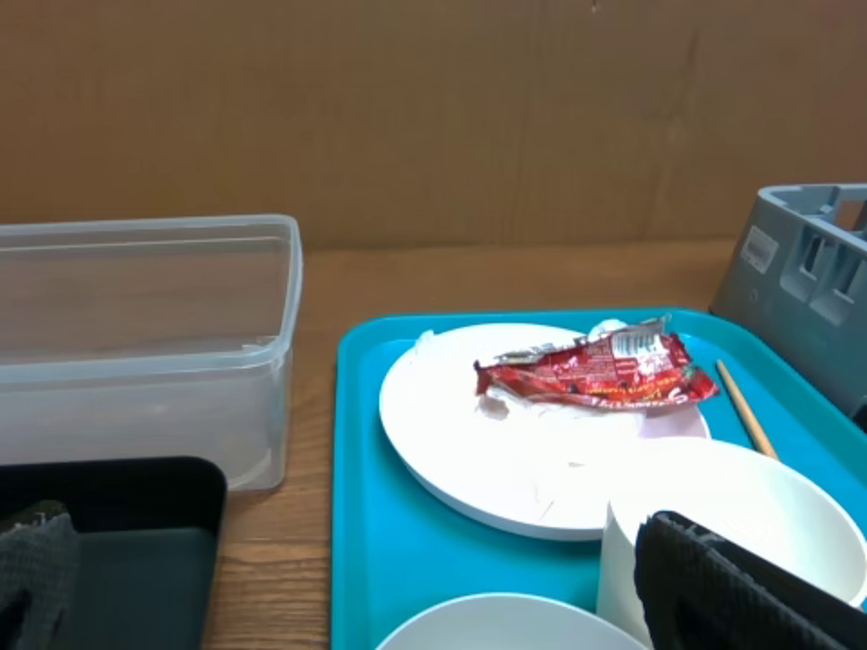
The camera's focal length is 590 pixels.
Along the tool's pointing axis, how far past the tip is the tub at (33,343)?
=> That'd be 31.8 centimetres.
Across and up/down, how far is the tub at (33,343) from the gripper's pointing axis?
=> The sideways and vertical offset from the gripper's axis to the tub at (33,343) is 24.6 centimetres to the left and 13.3 centimetres down.
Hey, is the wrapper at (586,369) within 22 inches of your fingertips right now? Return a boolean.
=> True
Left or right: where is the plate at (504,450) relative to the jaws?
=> Right.
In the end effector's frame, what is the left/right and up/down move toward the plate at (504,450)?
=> The in-plane displacement from the gripper axis to the plate at (504,450) amounts to 8.5 centimetres to the right and 14.3 centimetres down.
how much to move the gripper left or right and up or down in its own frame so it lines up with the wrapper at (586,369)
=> It's 13.4 centimetres to the right and 10.2 centimetres down in the gripper's frame.
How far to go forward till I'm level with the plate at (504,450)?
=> Still 20.5 centimetres.
